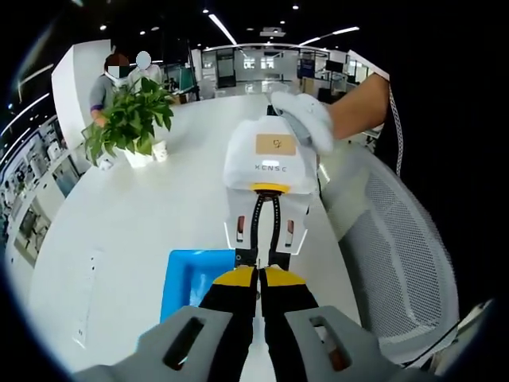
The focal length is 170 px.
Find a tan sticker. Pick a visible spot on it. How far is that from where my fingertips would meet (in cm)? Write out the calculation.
Where the fingertips would meet: pixel (261, 270), depth ~ 11.6 cm
Tan sticker: pixel (269, 143), depth ~ 10.4 cm
Forward = object depth - fingertip depth = 10.4 - 11.6 = -1.2 cm
Right of the fingertips ~ 0.4 cm
Down from the fingertips ~ -9.0 cm
Distance = sqrt(forward**2 + right**2 + down**2) = sqrt((-1.2)**2 + 0.4**2 + (-9.0)**2) = 9.1 cm
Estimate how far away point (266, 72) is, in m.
4.40
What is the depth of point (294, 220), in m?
0.16
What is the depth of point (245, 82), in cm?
466.3
